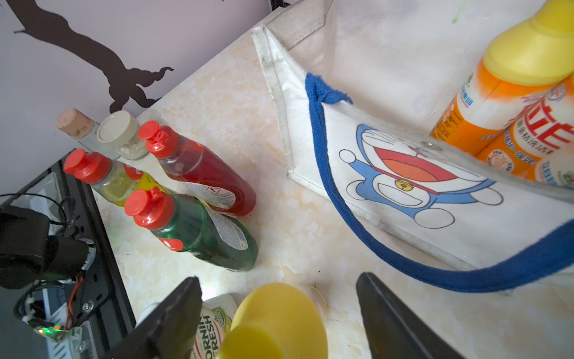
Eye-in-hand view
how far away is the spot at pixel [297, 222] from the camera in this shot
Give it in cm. 33.2 cm
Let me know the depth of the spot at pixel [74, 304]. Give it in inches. 13.1 in
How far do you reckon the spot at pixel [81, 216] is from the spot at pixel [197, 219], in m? 0.400 m
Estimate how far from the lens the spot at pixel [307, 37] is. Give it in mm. 195 mm
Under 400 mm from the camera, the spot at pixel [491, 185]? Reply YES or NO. YES
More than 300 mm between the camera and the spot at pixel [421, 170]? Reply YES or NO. NO
